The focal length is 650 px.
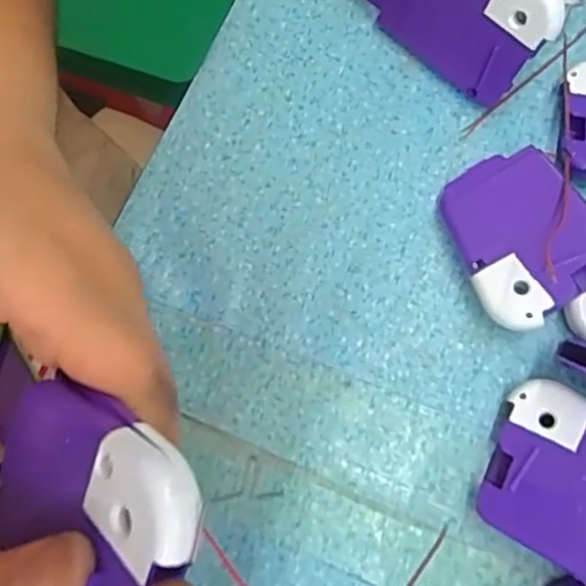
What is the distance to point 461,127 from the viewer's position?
0.260 meters

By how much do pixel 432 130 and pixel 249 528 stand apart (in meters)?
0.167

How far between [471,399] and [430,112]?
11.5cm

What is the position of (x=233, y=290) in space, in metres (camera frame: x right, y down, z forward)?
(-0.023, -0.002, 0.255)

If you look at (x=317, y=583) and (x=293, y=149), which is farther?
(x=293, y=149)

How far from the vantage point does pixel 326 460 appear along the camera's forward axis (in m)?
0.242

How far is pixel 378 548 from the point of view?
0.781 ft

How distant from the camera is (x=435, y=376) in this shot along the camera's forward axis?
0.247 m

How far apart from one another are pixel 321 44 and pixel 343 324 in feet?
0.397

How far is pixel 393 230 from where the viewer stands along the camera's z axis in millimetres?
257

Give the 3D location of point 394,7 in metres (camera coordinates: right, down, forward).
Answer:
(0.043, -0.120, 0.258)

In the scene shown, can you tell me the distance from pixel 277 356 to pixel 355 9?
0.153 meters

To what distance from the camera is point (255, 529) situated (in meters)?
0.241

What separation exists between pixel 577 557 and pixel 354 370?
3.62 inches

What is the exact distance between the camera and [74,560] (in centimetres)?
13.9

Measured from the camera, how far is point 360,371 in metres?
0.248

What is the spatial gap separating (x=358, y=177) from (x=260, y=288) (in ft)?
0.196

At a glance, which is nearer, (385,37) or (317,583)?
(317,583)

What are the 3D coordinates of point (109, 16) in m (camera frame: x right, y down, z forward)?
(-0.190, -0.287, 0.647)

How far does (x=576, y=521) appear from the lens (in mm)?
217
